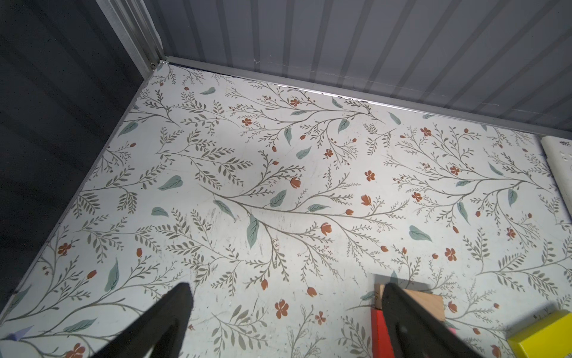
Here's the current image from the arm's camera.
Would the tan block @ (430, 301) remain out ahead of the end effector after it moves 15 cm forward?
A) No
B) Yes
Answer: A
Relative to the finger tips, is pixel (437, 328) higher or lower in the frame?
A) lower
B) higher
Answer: A
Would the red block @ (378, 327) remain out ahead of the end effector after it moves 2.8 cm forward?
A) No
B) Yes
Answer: B
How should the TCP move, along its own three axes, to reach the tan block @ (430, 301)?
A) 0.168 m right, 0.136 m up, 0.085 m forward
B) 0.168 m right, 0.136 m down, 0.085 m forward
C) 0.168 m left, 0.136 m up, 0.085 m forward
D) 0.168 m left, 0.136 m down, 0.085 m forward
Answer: B
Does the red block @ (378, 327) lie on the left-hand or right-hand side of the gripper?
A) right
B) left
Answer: A
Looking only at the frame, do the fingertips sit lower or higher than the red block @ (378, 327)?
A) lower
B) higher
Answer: B
